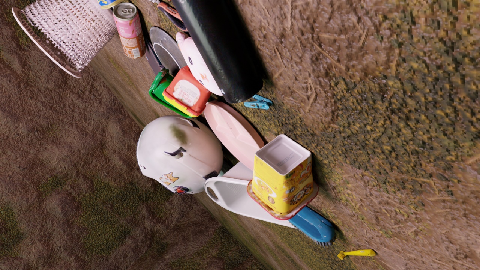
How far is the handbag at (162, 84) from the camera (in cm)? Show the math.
Opposite edges: (163, 67), (186, 117)
True span ~ 13.3 cm
Span in the image = sqrt((186 - 163)**2 + (117 - 67)**2) = 55 px
Focal length ~ 340 px
Depth = focal length * true span / span in the image = 340 * 13.3 / 55 = 82.2 cm
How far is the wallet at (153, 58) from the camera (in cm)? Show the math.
Opposite edges: (144, 39), (161, 69)
True span ~ 9.7 cm
Span in the image = sqrt((161 - 144)**2 + (69 - 39)**2) = 34 px
Depth = focal length * true span / span in the image = 340 * 9.7 / 34 = 97.0 cm
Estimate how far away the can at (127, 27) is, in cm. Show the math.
Opposite edges: (122, 2), (137, 58)
True span ~ 14.5 cm
Span in the image = sqrt((137 - 122)**2 + (58 - 2)**2) = 58 px
Depth = focal length * true span / span in the image = 340 * 14.5 / 58 = 85.0 cm
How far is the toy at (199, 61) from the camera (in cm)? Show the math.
Opposite edges: (179, 32), (213, 93)
True span ~ 13.3 cm
Span in the image = sqrt((213 - 179)**2 + (93 - 32)**2) = 70 px
Depth = focal length * true span / span in the image = 340 * 13.3 / 70 = 64.6 cm
